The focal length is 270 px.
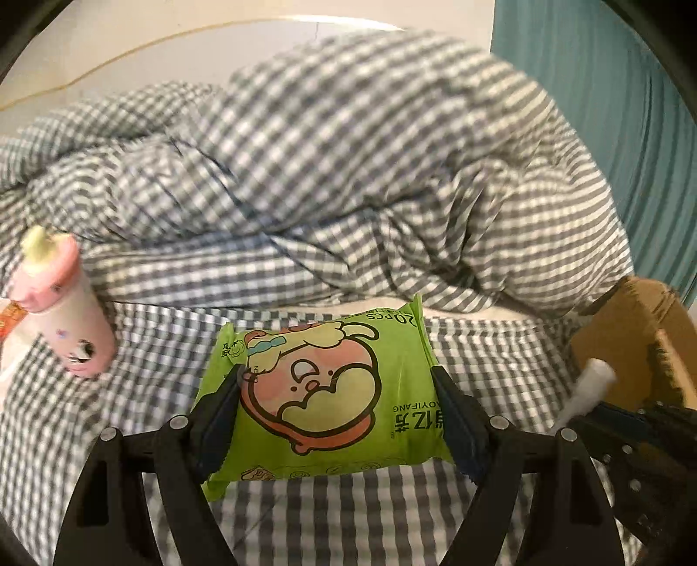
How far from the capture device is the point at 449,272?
1.016ft

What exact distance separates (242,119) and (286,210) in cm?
9.0

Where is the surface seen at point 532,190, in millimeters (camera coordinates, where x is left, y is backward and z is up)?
(-214, -222, 119)

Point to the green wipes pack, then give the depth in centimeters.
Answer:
(323, 392), 9.4 centimeters

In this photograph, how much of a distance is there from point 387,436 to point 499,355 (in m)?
0.242

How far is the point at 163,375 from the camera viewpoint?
0.210 m

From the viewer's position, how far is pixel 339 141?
0.612 feet

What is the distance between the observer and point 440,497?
153 mm

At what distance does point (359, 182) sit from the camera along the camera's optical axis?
0.734 feet

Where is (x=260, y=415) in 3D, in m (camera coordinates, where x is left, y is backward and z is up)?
(0.028, -0.089, -0.043)

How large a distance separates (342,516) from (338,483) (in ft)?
0.087

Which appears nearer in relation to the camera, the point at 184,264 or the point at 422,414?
the point at 422,414

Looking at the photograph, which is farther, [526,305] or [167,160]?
[526,305]

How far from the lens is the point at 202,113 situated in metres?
0.172

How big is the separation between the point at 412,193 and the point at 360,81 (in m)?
0.135

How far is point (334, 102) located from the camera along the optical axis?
0.166 meters

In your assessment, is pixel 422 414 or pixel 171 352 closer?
pixel 422 414

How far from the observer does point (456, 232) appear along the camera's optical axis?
0.266m

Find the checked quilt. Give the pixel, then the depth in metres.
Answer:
[349, 153], 0.195 metres
